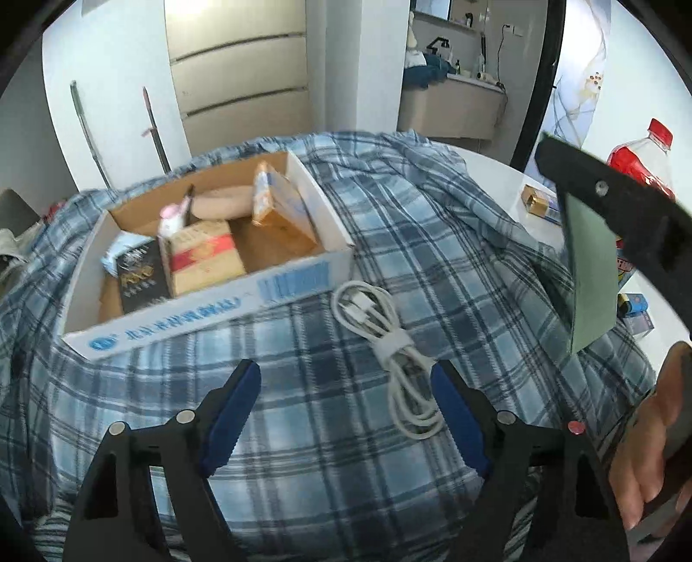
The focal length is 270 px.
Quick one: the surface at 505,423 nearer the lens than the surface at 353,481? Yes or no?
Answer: yes
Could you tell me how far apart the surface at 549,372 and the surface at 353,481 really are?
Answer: about 16.3 cm
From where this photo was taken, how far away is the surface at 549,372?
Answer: about 15.5 cm
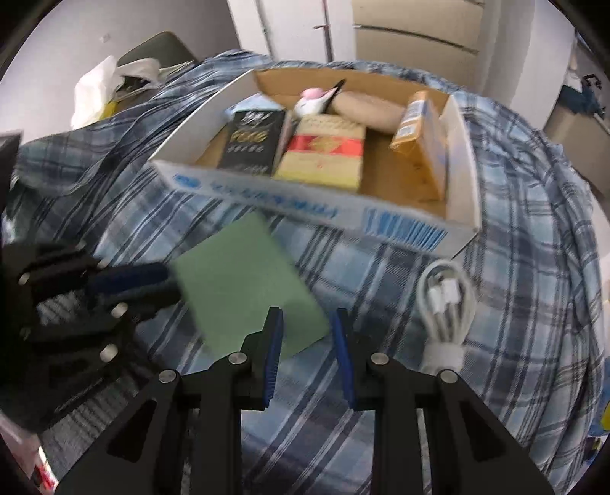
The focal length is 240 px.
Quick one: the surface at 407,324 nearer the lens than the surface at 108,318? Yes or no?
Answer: no
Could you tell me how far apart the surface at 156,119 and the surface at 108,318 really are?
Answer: about 29.0 cm
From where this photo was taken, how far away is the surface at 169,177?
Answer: about 16.7 cm
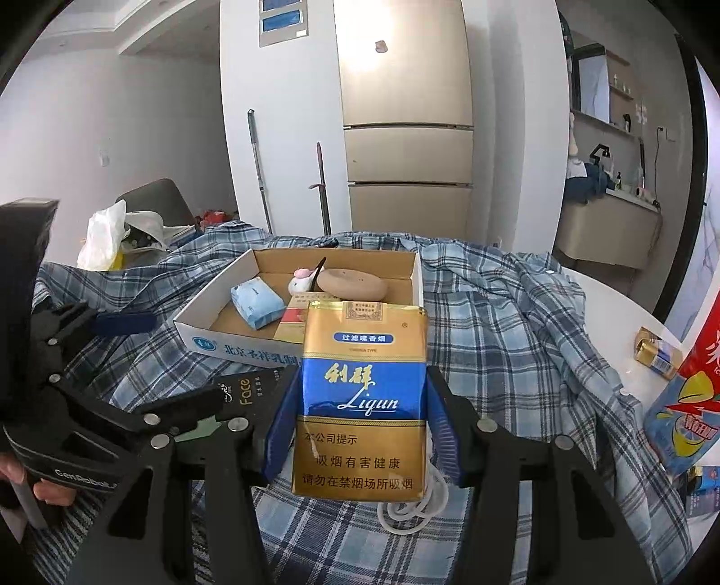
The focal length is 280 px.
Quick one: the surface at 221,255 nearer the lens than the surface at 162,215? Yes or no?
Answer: yes
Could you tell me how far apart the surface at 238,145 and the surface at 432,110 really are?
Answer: about 129.8 cm
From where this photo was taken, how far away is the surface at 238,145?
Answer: about 150.3 cm
